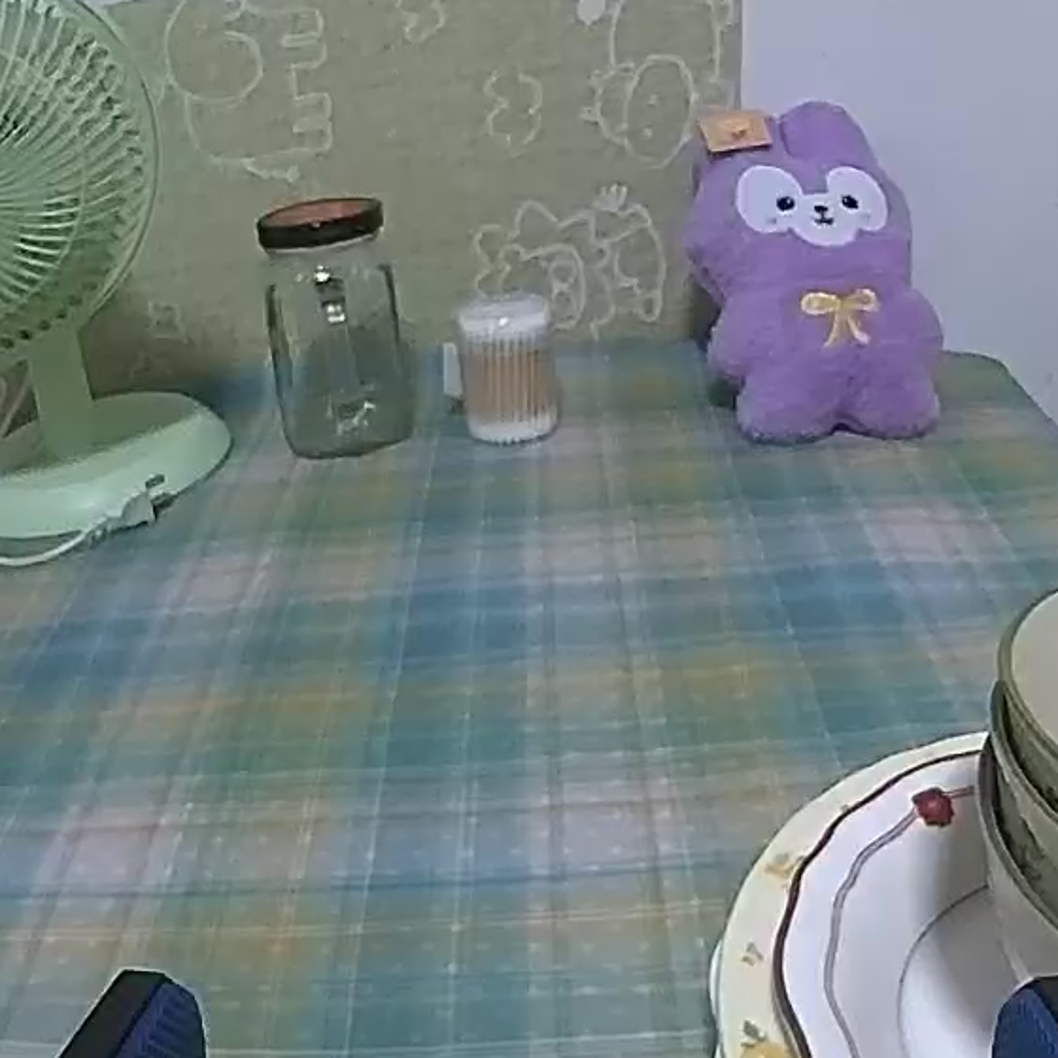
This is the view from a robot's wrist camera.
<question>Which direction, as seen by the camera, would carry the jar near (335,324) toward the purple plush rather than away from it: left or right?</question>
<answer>Right</answer>
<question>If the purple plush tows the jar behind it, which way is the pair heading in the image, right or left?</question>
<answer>Right</answer>
